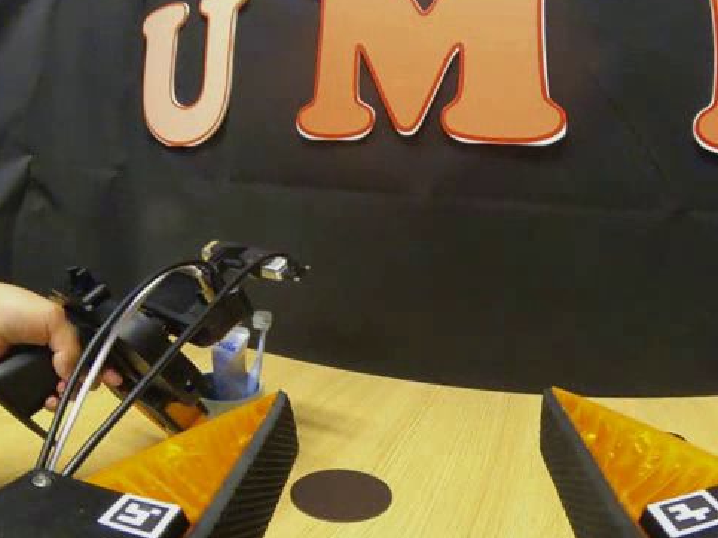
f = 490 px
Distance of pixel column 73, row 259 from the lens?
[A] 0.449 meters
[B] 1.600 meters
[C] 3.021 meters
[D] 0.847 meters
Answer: [D]
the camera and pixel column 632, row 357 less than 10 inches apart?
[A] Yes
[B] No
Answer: [B]
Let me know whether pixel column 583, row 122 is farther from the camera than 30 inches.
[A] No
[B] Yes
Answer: [A]
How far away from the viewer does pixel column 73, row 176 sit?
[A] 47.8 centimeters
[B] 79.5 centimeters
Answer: [B]
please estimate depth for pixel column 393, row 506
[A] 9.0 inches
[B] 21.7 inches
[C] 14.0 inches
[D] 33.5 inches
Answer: [C]
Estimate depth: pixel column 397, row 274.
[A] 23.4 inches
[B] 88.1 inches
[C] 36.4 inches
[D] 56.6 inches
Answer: [A]
